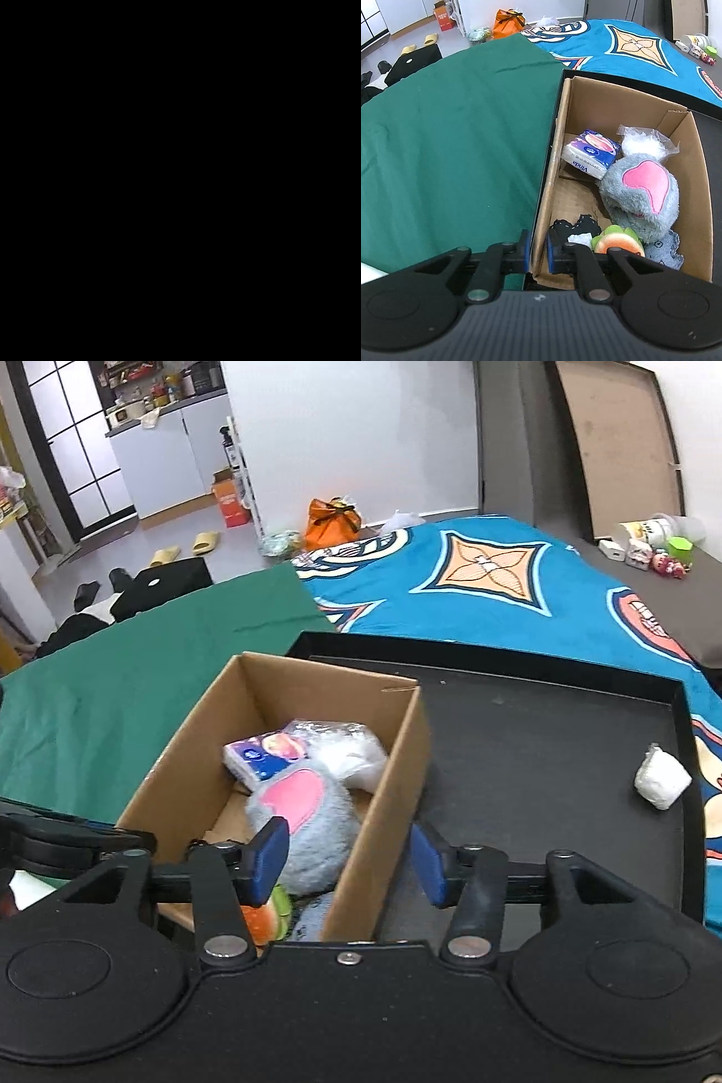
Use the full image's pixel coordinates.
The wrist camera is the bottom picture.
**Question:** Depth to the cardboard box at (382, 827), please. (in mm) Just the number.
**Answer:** 210

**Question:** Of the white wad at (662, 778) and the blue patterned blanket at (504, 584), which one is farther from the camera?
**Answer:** blue patterned blanket

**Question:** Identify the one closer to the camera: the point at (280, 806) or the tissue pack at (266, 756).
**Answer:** point at (280, 806)

